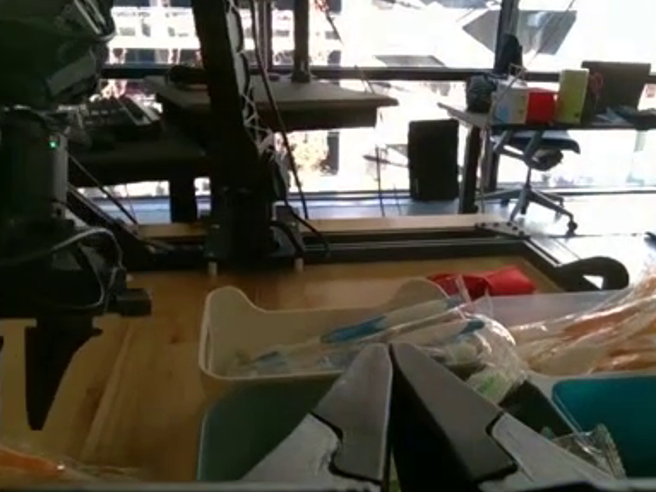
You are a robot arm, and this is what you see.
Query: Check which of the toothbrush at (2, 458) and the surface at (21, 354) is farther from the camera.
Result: surface at (21, 354)
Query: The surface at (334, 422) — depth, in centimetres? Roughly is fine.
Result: 7
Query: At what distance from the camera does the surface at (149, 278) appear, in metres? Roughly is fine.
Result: 0.67
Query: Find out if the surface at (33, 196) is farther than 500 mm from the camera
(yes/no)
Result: no
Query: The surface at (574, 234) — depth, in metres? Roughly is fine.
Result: 3.29
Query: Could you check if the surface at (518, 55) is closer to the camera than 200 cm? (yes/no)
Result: no
